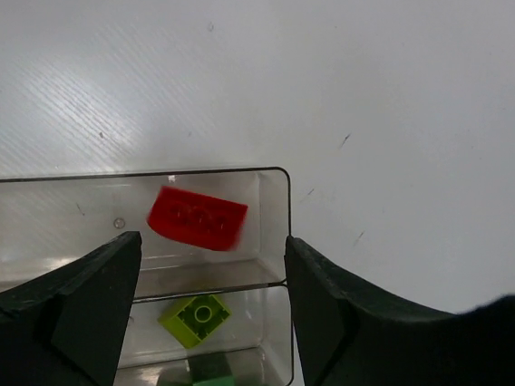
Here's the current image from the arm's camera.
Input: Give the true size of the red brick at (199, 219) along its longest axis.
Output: 65 millimeters
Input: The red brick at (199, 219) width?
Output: 36 millimeters
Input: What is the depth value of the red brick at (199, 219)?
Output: 252 millimeters
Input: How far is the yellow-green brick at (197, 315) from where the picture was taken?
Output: 272 millimeters
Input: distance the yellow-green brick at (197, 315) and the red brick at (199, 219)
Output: 77 millimeters
